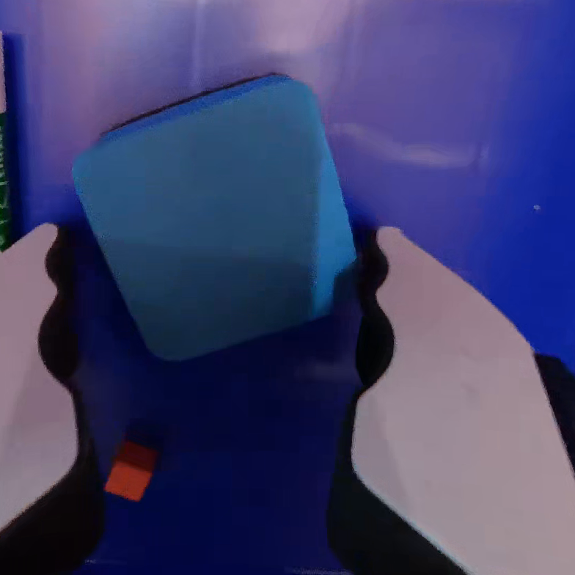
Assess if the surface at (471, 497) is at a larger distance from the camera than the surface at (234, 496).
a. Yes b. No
b
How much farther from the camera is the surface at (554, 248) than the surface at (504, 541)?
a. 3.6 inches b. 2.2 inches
a
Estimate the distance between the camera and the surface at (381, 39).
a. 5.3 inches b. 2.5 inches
a
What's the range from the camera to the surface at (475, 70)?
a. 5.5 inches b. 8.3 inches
a
